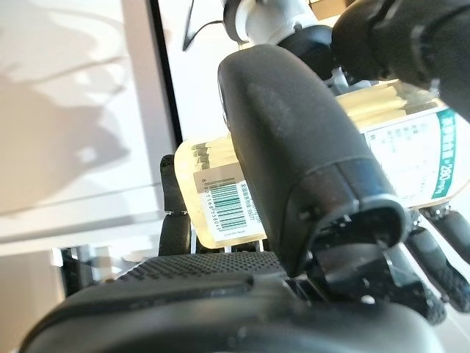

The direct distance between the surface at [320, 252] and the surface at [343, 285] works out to 0.008 m.
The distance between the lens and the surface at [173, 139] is 0.325 m.
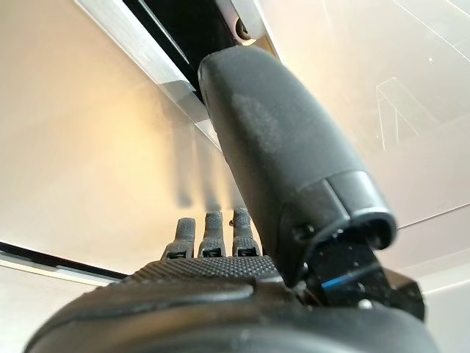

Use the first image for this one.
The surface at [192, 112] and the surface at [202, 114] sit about 0.015 m from each other.
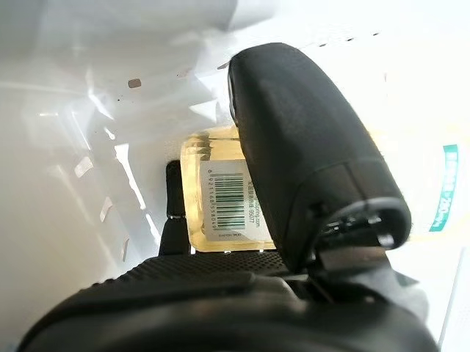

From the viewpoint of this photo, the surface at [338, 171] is 0.045 m away.
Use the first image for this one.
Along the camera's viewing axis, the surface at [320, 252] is 0.054 m out.
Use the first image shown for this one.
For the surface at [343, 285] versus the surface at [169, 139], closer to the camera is the surface at [343, 285].
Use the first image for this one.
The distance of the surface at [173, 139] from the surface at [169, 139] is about 0.007 m.
